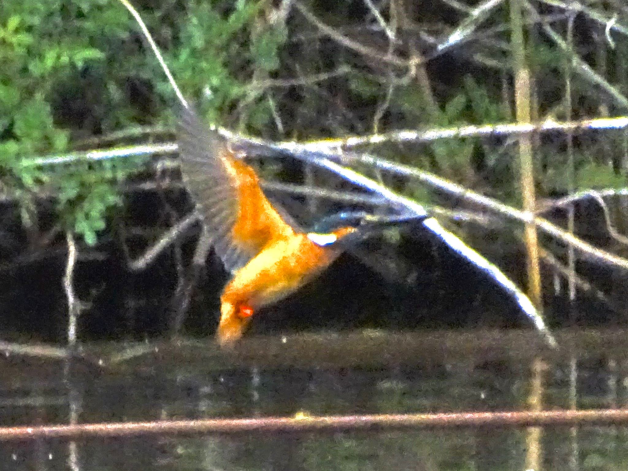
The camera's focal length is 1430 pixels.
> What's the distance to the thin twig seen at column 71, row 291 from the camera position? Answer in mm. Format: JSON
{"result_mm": 1101}
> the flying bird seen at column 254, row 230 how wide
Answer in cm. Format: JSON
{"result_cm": 13.0}
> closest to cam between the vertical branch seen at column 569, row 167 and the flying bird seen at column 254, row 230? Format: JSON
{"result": "flying bird"}
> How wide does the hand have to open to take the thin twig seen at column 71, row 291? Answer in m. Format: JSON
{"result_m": 0.007}
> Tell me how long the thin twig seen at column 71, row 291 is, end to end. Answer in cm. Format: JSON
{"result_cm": 9.0}
